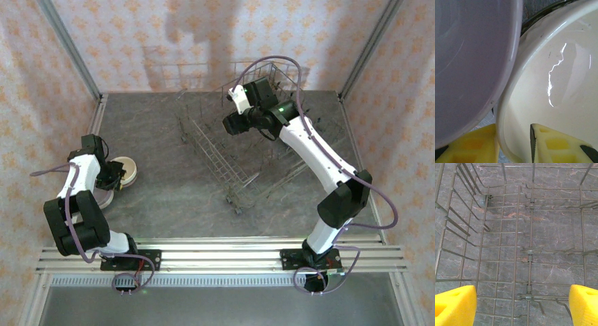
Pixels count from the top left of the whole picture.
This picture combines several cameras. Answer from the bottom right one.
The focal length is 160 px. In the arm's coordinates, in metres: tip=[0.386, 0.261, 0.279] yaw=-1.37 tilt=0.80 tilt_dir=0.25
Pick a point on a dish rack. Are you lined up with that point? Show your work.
Dish rack: pixel (529, 254)
Going straight down, the gripper lands at: (527, 290)
Error right in the picture ~ 0.005 m
Error up in the picture ~ 0.071 m
Picture right, in the arm's axes = (cos(yaw), sin(yaw)) = (cos(-1.37), sin(-1.37)) = (0.199, -0.980)
Picture up, in the arm's axes = (-sin(yaw), cos(yaw)) = (0.980, 0.199)
Move = error right * picture right + error up * picture up = 0.005 * (0.199, -0.980) + 0.071 * (0.980, 0.199) = (0.071, 0.009) m
Goal = tip + move = (0.386, 0.261) + (0.071, 0.009) = (0.457, 0.270) m
Distance to move = sqrt(0.071**2 + 0.009**2) = 0.072 m
Lined up (within 0.02 m)? 0.072 >= 0.02, so no
